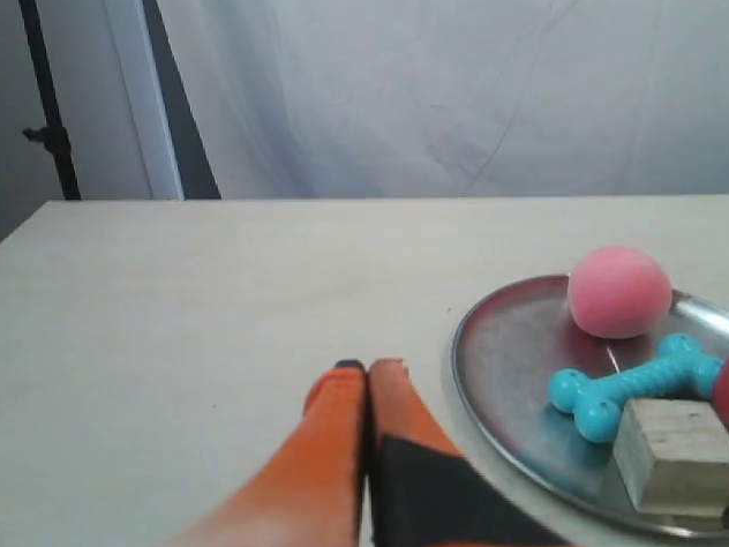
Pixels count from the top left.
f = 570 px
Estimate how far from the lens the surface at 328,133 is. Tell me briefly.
About 33.1 inches from the camera.
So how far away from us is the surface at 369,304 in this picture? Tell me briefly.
Roughly 21.5 inches.
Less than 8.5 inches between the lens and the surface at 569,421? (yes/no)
No.
